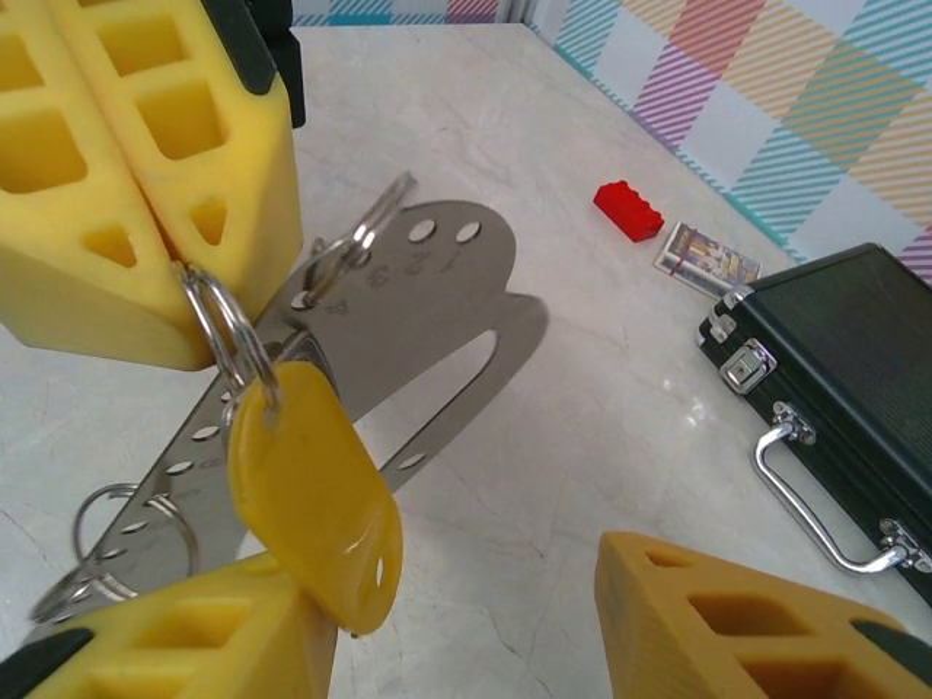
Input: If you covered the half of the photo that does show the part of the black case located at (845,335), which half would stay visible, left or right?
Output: left
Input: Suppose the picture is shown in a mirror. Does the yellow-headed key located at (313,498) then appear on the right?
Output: yes
